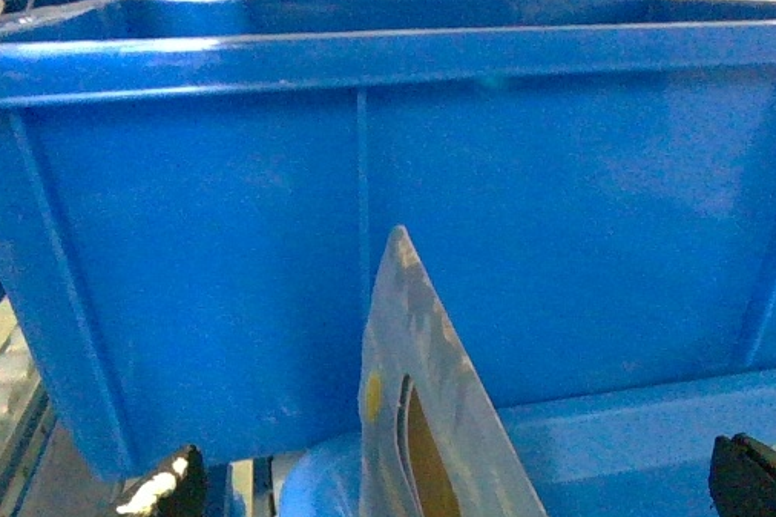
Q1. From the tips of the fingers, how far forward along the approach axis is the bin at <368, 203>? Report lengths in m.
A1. ~0.132 m

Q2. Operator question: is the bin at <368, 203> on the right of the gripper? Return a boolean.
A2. false

